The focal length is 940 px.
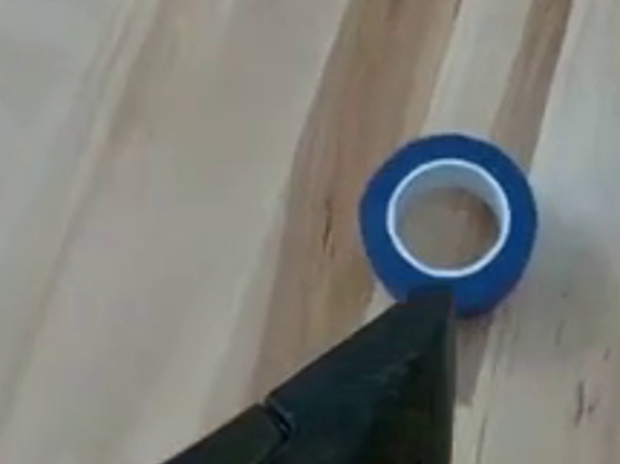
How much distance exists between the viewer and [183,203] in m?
0.363

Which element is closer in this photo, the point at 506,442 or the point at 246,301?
the point at 506,442

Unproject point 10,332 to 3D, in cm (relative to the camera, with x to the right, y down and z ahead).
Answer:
(-10.0, 3.4, 35.8)

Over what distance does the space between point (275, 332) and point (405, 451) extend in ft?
0.866

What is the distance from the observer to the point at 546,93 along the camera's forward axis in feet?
1.160

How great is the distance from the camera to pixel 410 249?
0.341m

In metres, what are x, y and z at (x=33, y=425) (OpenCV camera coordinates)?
(-0.090, 0.064, 0.346)

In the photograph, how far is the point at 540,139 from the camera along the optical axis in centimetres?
34.9

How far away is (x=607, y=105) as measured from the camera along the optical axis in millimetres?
348

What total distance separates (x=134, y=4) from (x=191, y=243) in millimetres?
104

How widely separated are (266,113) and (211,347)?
9.0 cm

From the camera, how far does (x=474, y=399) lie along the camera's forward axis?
324 mm

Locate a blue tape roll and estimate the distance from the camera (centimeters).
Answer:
(451, 220), 34.3 centimeters

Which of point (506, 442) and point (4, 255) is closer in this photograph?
point (506, 442)

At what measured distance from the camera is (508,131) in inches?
13.83

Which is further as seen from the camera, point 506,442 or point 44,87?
point 44,87

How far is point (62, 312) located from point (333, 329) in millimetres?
95

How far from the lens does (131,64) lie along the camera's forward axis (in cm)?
38.3
